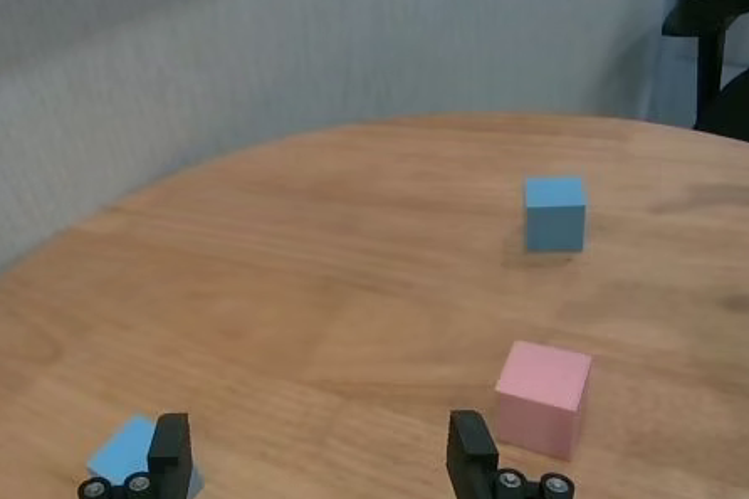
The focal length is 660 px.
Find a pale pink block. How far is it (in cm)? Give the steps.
Location: (541, 387)
Edges: (530, 449), (550, 346)
Apparent span = sqrt((550 - 530)^2 + (449 - 346)^2) = 105 px
True span ≈ 4.2 cm
Depth = focal length * true span / apparent span = 660 * 4.2 / 105 = 26.4 cm
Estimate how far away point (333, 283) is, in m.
0.380
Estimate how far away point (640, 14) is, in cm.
112.3
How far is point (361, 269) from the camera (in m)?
0.385
